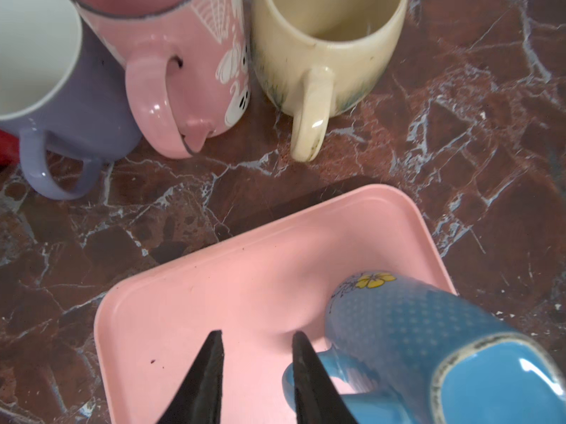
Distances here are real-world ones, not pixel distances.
* **straight-line distance the spot at 369,114 to the spot at 516,157:** 13.1 cm
* **farther from camera (the spot at 198,318 vs the spot at 471,199):** the spot at 471,199
* **the spot at 369,114 camera range:** 22.6 cm
* **spatial distance the spot at 289,297 to the spot at 471,199:** 17.4 cm
* **the spot at 90,223 observed depth:** 19.4 cm
